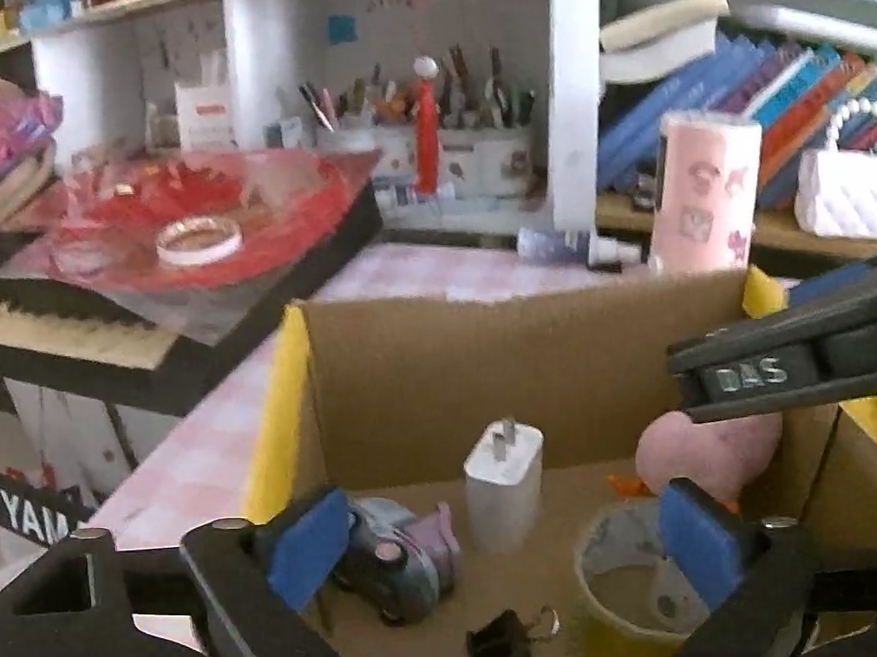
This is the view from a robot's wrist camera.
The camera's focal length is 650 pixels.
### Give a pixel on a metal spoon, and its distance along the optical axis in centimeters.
Can't see any metal spoon.

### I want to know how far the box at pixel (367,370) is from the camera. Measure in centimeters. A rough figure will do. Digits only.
31

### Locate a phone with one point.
Not in view.

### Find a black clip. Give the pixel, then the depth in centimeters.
(506,639), 25 cm

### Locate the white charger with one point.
(503,478)

